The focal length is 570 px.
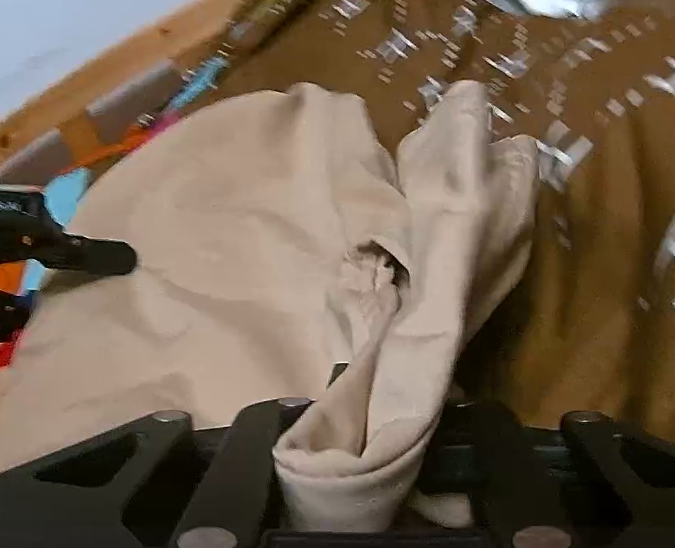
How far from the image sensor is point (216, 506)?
0.215ft

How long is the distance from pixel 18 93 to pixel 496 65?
729mm

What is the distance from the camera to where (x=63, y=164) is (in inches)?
29.44

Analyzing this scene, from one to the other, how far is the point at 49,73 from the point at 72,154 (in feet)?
0.464

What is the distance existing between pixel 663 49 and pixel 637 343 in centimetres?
13.0

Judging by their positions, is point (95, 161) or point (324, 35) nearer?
point (324, 35)

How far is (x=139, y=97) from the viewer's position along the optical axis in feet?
2.404

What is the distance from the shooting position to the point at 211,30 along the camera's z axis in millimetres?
705

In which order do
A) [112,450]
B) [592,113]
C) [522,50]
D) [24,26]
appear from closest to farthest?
1. [112,450]
2. [592,113]
3. [522,50]
4. [24,26]

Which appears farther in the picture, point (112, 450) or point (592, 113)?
point (592, 113)

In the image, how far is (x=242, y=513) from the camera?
0.210 feet

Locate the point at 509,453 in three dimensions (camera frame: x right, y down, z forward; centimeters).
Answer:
(2.5, 2.7, 7.9)

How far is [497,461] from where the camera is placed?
76mm

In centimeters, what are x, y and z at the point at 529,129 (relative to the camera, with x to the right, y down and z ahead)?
(9.0, -6.8, 25.2)

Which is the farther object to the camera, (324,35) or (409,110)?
(324,35)

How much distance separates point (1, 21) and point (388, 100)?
25.92 inches

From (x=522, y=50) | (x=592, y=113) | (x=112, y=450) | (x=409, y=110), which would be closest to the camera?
(x=112, y=450)

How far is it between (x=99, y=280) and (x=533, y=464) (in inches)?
9.14

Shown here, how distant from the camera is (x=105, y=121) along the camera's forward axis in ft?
2.423

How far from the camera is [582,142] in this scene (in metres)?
0.211

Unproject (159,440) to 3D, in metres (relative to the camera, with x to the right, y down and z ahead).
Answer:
(-0.027, 0.026, 0.082)

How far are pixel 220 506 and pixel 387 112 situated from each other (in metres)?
0.398

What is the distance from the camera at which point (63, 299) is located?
256 millimetres
